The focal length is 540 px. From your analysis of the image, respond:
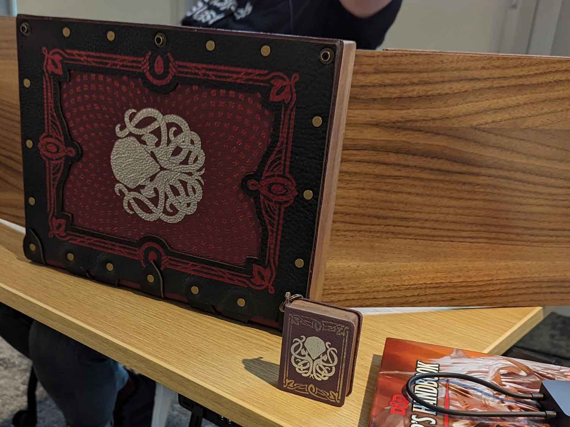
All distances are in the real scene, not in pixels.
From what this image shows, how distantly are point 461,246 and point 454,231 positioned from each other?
2 cm

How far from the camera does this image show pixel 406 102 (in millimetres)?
563

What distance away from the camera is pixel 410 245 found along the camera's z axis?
0.61 meters

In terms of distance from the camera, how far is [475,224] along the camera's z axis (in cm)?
61

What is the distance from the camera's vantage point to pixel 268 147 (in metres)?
0.54

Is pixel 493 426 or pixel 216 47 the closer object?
pixel 493 426

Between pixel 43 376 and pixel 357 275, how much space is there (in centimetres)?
63

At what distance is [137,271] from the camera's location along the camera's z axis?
2.12 feet

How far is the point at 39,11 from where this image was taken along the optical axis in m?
2.70

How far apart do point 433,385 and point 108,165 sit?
431mm

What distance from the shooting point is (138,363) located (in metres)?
0.54

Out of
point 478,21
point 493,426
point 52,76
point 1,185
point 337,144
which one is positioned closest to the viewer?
point 493,426

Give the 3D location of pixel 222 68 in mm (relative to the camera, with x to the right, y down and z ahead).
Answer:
(-64, -148, 548)

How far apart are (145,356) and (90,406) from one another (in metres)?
0.51

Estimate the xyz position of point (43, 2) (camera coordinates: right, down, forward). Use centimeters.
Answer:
(-121, -105, 268)

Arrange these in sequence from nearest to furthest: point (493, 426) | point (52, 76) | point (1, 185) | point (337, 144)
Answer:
point (493, 426) → point (337, 144) → point (52, 76) → point (1, 185)

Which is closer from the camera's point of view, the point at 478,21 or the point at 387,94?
the point at 387,94

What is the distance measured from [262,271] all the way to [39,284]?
291mm

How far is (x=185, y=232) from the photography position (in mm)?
609

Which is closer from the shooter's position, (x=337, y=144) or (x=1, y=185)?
(x=337, y=144)

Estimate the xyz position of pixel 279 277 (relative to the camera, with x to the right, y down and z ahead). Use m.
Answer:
(-0.01, 0.07, 0.57)

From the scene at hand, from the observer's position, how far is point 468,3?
5.64 feet

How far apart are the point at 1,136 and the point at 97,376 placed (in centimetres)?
44
